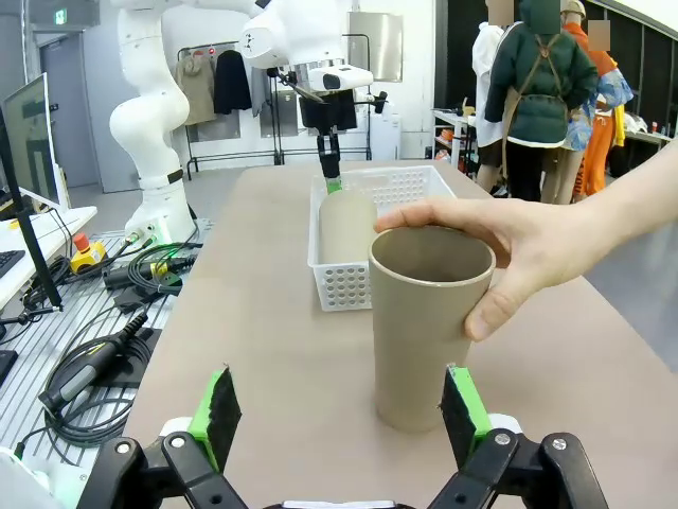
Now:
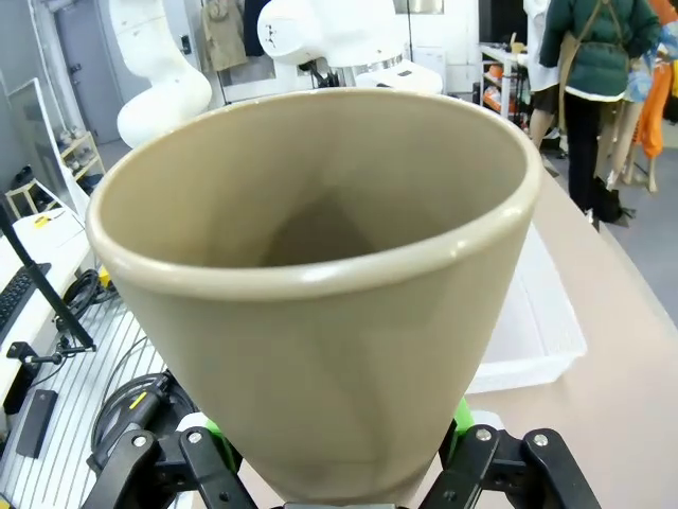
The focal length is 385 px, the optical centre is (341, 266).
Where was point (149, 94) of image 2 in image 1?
[138, 101]
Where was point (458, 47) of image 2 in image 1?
[413, 114]
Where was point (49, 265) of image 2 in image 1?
[24, 252]
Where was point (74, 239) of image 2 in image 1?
[50, 234]
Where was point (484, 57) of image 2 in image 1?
[437, 121]
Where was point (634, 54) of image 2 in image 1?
[573, 105]
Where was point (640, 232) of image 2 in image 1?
[585, 274]
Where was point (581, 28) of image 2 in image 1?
[522, 81]
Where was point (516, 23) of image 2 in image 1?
[468, 90]
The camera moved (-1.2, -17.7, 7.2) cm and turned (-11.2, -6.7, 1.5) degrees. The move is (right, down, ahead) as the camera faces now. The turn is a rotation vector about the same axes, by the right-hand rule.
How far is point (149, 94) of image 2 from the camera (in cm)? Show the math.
In image 1: (138, 101)
Lens distortion: too large to triangulate
Depth ≈ 61.8 cm
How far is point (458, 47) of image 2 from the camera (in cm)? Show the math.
In image 1: (413, 114)
Lens distortion: too large to triangulate
Depth ≈ 323.0 cm
